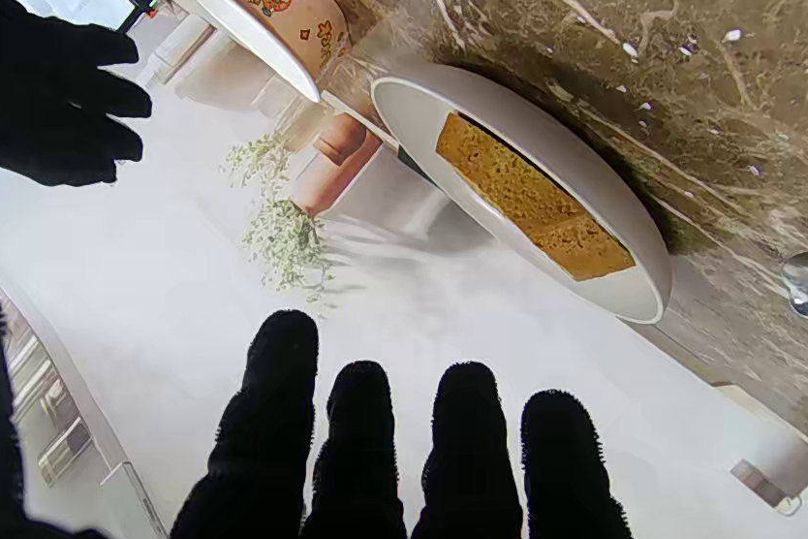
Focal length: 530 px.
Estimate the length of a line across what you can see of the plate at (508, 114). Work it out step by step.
Physical size ≈ 19.9 cm
Opposite edges: (392, 74), (669, 290)
Size in pixels = √((669 - 392)² + (290 - 74)²) = 351 px
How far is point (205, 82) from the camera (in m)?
0.953
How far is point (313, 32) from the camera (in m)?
0.405
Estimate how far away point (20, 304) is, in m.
1.002
